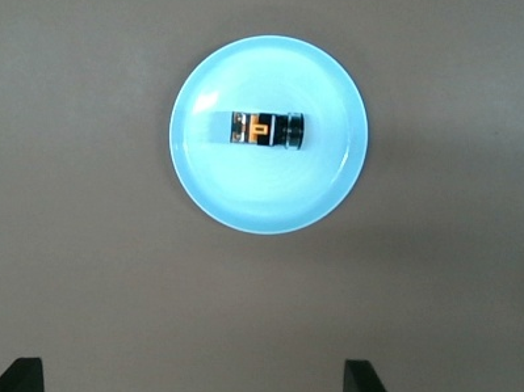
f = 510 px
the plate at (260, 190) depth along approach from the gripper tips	34.0 cm
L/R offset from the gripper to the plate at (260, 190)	right: 4.3 cm
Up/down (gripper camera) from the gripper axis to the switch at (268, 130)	up
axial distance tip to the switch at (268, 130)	30.4 cm
